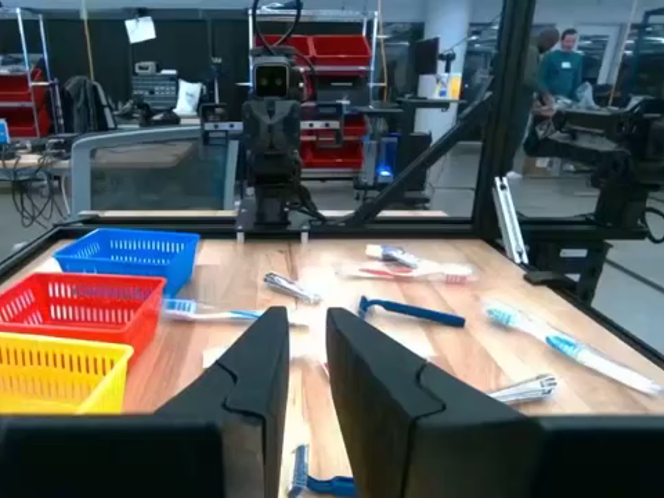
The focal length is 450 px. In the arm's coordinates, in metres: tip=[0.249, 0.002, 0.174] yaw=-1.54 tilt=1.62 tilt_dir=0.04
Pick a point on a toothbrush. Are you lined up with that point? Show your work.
Toothbrush: pixel (548, 339)
Where the gripper would land, going straight down: below the picture
Gap right in the picture: about 0.274 m
Gap up in the picture: about 0.308 m
Picture right, in the arm's axes = (cos(yaw), sin(yaw)) = (cos(-1.54), sin(-1.54)) = (0.031, -1.000)
Picture up, in the arm's axes = (-sin(yaw), cos(yaw)) = (1.000, 0.031)
Move = gap right * picture right + gap up * picture up = 0.274 * (0.031, -1.000) + 0.308 * (1.000, 0.031) = (0.316, -0.264) m
Target = tip + move = (0.249, 0.002) + (0.316, -0.264) = (0.565, -0.262) m
Distance to move = sqrt(0.316^2 + (-0.264)^2) = 0.412 m
Lined up (within 0.02 m)? 0.412 >= 0.02, so no
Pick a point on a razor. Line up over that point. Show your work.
Razor: pixel (410, 311)
Where the gripper would land, going straight down: below the picture
Gap right in the picture: about 0.147 m
Gap up in the picture: about 0.359 m
Picture right, in the arm's axes = (cos(yaw), sin(yaw)) = (cos(-1.54), sin(-1.54)) = (0.031, -1.000)
Picture up, in the arm's axes = (-sin(yaw), cos(yaw)) = (1.000, 0.031)
Move = gap right * picture right + gap up * picture up = 0.147 * (0.031, -1.000) + 0.359 * (1.000, 0.031) = (0.364, -0.136) m
Target = tip + move = (0.249, 0.002) + (0.364, -0.136) = (0.613, -0.134) m
Distance to move = sqrt(0.364^2 + (-0.136)^2) = 0.389 m
Lined up to begin with (within 0.02 m)? 0.389 >= 0.02, so no
